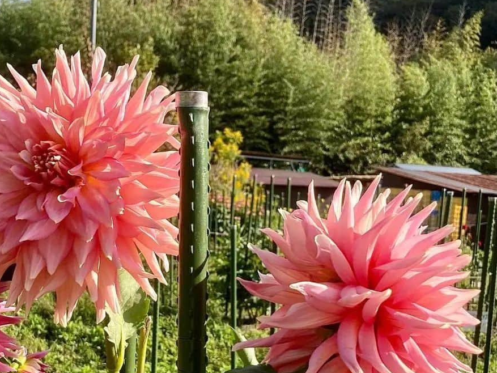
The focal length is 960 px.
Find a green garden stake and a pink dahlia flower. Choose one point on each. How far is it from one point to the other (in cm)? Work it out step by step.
Green garden stake: pixel (191, 317), depth ≈ 74.4 cm
Pink dahlia flower: pixel (68, 183), depth ≈ 66.5 cm
Gap in the image plane ≈ 13.2 cm
Depth gap = 74.4 - 66.5 = 7.9 cm
Straight-line distance = sqrt(gap in the image plane^2 + depth gap^2) = sqrt(13.2^2 + 7.9^2) = 15.4 cm
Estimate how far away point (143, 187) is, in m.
0.673
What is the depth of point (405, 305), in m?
0.617
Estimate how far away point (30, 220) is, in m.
0.650
